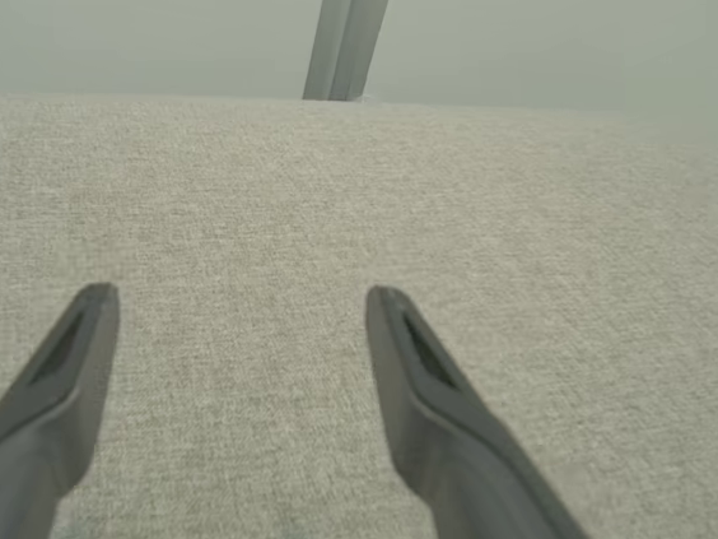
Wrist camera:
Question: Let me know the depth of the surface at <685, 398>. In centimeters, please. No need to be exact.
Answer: 21 cm

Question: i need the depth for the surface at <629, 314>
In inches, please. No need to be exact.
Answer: 9 in

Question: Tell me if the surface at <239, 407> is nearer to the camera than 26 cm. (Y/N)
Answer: Y

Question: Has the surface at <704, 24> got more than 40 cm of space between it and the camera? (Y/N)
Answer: Y

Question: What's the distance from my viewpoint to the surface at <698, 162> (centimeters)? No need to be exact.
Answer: 39 cm

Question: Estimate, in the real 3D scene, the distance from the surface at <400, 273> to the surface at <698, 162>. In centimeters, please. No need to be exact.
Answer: 25 cm

